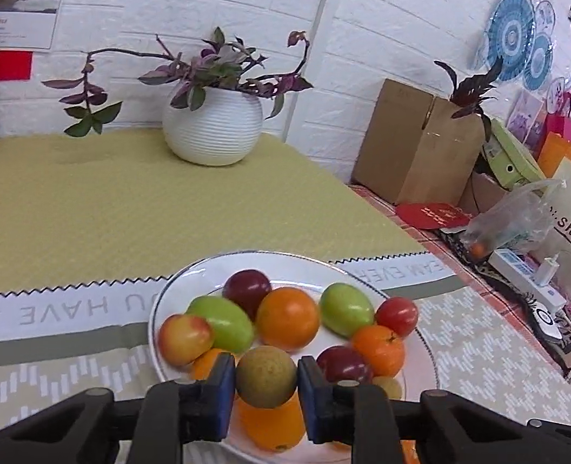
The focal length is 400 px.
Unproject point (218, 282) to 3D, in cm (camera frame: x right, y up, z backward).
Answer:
(-5.2, -3.8, -30.7)

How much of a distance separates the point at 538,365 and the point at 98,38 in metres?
0.719

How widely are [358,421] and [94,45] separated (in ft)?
2.039

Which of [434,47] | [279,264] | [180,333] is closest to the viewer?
[180,333]

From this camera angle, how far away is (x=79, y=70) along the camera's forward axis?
20.50 inches

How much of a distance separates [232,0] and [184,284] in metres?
0.525

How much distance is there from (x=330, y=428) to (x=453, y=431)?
3.6 centimetres

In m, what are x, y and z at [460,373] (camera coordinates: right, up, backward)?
(0.156, -0.121, -0.315)

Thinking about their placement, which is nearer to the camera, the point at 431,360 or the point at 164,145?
the point at 431,360

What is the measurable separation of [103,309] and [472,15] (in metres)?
1.053

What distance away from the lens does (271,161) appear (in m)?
0.634

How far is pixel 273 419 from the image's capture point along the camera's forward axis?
190 mm

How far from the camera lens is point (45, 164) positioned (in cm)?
44.8

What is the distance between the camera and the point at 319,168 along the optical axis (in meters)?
0.664

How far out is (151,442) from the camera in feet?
0.222

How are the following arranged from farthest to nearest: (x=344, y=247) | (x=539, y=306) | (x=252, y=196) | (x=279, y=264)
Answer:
(x=539, y=306) → (x=252, y=196) → (x=344, y=247) → (x=279, y=264)

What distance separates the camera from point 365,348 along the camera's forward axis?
10.29 inches

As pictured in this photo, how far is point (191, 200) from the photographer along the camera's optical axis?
457 mm

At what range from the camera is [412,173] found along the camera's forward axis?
810mm

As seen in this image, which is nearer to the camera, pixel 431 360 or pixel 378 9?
pixel 431 360

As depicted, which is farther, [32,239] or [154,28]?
[154,28]

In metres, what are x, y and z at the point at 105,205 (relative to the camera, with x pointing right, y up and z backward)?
(-0.191, 0.032, -0.400)

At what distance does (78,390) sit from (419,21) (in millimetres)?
926
